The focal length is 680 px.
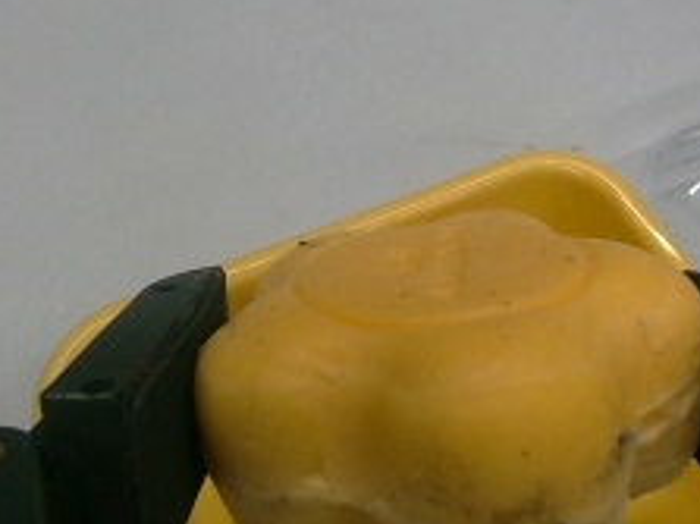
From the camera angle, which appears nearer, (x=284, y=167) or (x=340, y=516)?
(x=340, y=516)

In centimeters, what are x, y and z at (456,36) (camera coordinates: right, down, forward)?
(3.5, -7.4, 22.3)

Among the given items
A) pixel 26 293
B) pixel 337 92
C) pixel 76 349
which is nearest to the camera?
pixel 76 349

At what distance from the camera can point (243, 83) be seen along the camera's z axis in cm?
21.4

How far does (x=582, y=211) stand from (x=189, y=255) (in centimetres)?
10.0

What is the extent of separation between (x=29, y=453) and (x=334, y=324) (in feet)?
0.107

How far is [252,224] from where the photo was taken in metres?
0.187

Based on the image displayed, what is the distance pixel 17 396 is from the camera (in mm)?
163

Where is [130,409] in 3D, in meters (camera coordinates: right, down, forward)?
(-0.021, 0.015, 0.068)

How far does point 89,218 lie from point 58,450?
132 millimetres

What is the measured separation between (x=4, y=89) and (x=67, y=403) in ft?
0.589

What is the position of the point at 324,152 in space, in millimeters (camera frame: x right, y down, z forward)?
(-7, -32, 200)

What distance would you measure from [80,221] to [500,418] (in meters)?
0.155

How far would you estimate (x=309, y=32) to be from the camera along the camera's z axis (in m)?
0.225

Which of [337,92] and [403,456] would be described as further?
[337,92]

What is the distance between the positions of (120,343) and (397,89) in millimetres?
154

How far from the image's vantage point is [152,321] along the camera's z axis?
0.082 metres

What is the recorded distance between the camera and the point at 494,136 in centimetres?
20.1

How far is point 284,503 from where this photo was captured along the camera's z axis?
7.4 cm

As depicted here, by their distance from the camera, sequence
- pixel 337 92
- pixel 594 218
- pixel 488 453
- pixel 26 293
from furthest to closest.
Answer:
pixel 337 92
pixel 26 293
pixel 594 218
pixel 488 453

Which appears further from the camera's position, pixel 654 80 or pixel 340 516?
pixel 654 80

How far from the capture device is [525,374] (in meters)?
0.065

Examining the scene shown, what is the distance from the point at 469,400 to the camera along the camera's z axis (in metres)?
0.065
